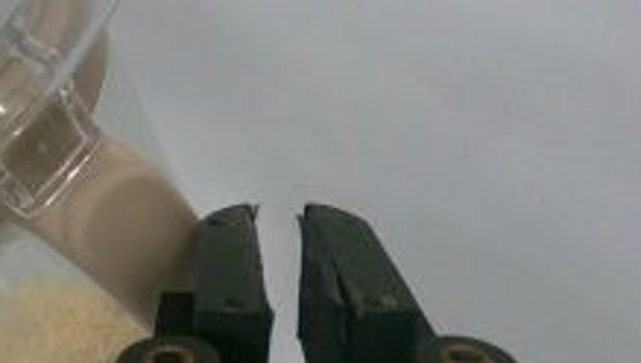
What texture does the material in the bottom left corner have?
It looks fine and grainy, like crumbs or coarse powder.
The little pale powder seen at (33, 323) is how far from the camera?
approximately 16.4 cm
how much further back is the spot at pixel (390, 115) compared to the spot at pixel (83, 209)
approximately 12.1 cm
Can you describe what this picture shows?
A dark two-jaw gripper points at a plain pale surface, with a beige object, a clear plastic piece and some pale yellowish grainy material on the left.
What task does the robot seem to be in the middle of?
Possibly handling or scooping grainy material
